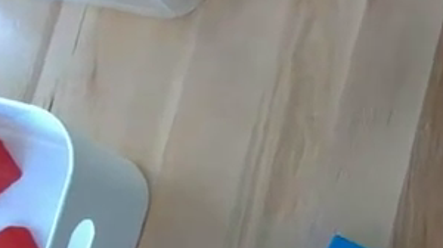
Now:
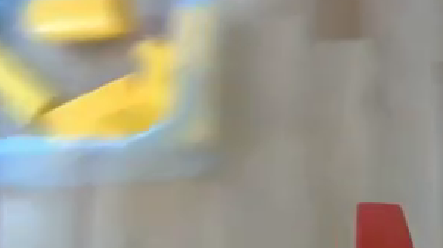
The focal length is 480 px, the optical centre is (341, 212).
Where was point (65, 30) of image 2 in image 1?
out of view
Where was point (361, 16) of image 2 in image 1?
out of view
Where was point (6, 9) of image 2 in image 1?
out of view
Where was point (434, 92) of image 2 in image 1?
out of view
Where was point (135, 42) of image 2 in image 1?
out of view
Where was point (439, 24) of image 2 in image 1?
out of view
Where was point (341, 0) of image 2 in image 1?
out of view
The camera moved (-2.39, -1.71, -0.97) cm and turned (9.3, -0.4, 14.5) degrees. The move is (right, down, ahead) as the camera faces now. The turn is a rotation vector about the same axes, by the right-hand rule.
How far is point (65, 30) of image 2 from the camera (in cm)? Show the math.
Same point in image 1: out of view, so can't triangulate
Estimated depth ≈ 31.1 cm
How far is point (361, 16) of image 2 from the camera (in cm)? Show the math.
Same point in image 1: out of view, so can't triangulate
Estimated depth ≈ 31.2 cm
